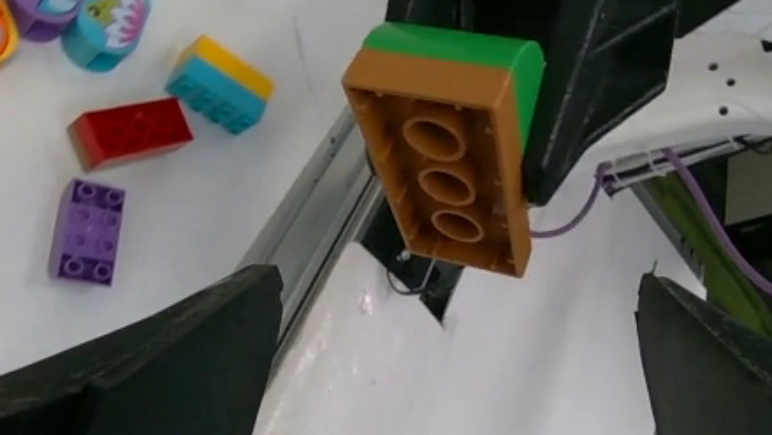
> Depth reading at the orange lego brick at (440,124)?
About 135 mm.
> How far must I translate sideways so my jaws align with the orange lego brick at (440,124)?
Approximately 2 mm left.
> How far does the hand need to go straight ahead to be even with the green brick at (491,51)?
I'd say 26 mm.
> How far is the green brick at (491,51) laterally from where the fingertips are?
It's 8 mm right.
